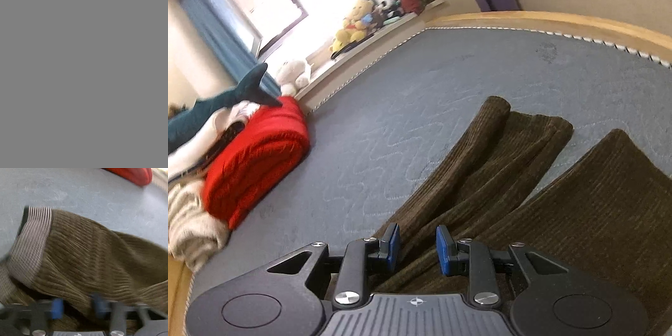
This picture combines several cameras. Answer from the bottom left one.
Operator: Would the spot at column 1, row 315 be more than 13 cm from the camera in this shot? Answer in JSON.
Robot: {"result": false}
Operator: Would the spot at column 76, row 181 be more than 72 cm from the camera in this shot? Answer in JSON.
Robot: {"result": false}
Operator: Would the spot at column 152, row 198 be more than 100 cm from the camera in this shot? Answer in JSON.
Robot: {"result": false}
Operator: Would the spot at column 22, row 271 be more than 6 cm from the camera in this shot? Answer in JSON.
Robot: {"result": true}
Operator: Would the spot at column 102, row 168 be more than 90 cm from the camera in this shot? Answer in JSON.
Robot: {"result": false}
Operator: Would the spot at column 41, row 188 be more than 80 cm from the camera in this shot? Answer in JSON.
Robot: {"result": false}
